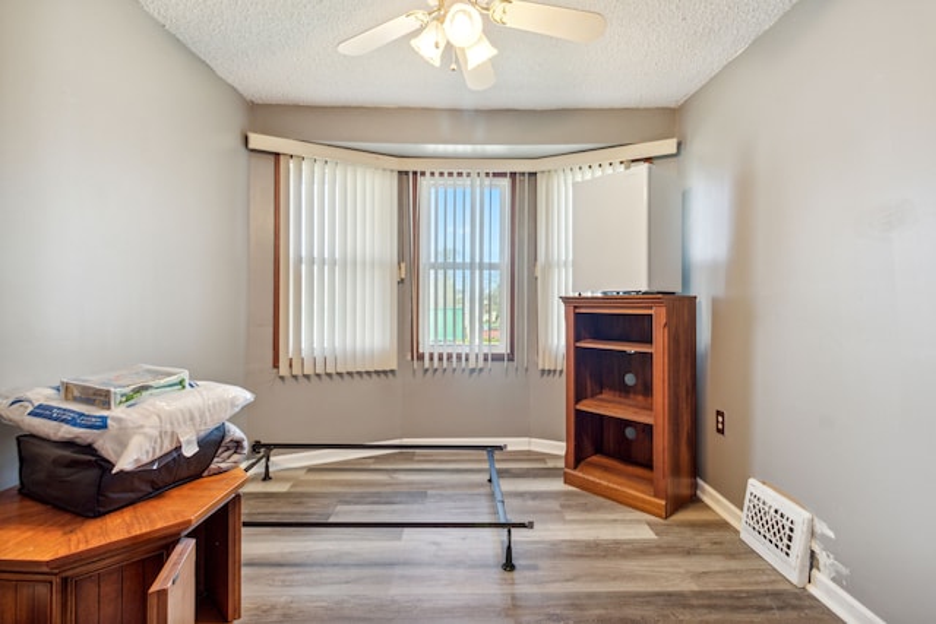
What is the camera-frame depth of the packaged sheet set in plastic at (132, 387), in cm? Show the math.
Edges: (61, 398), (189, 374)
Actual span across the view ≈ 35.7 cm
Span in pixels = sqrt((189 - 61)^2 + (398 - 374)^2) = 130 px
Focal length ≈ 400 px
Distance from the camera = focal length * actual span / span in pixels = 400 * 35.7 / 130 = 109.8 cm
